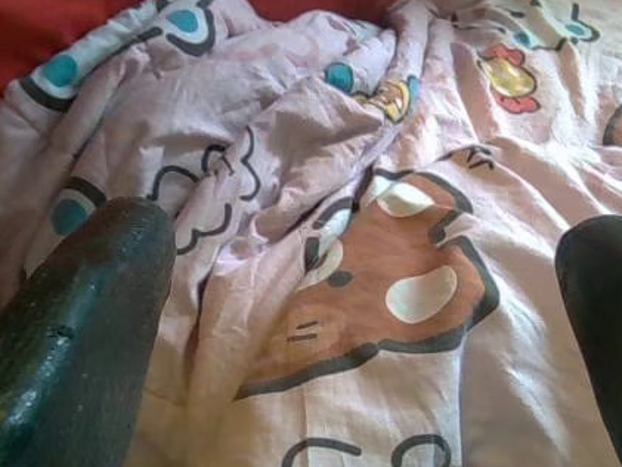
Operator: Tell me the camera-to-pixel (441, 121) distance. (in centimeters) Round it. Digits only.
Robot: 57
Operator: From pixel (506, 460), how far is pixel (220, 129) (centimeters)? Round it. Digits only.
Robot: 31
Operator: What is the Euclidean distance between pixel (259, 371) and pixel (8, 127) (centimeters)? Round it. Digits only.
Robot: 27
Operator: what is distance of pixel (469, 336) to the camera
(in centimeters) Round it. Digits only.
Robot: 34
